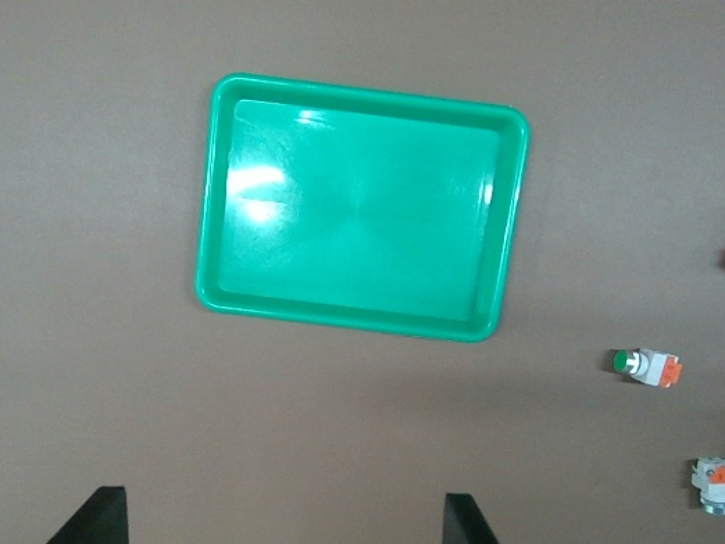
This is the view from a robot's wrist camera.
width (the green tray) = 13.2 inches.
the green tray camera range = 23.7 inches.
